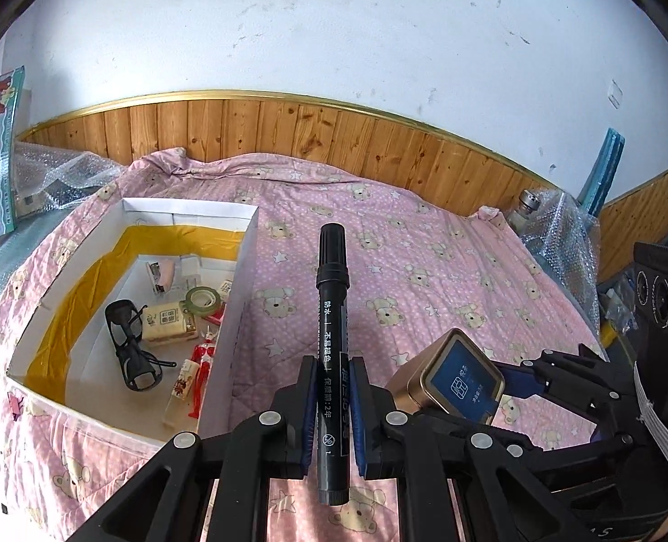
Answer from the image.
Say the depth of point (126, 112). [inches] The distance from the camera to point (126, 112) is 19.2in.
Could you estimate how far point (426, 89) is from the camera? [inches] Measured from the camera, point (426, 89) is 21.6in away.
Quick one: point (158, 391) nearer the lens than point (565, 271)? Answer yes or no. yes
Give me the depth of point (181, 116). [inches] The z-distance from the camera to point (181, 116) is 21.2in.
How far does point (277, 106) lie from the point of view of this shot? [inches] Point (277, 106) lies at roughly 22.2in from the camera.
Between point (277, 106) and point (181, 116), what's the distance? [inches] Point (277, 106) and point (181, 116) are 9.7in apart.
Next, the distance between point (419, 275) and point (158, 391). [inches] The estimated distance from point (158, 391) to point (419, 275) is 18.5in.
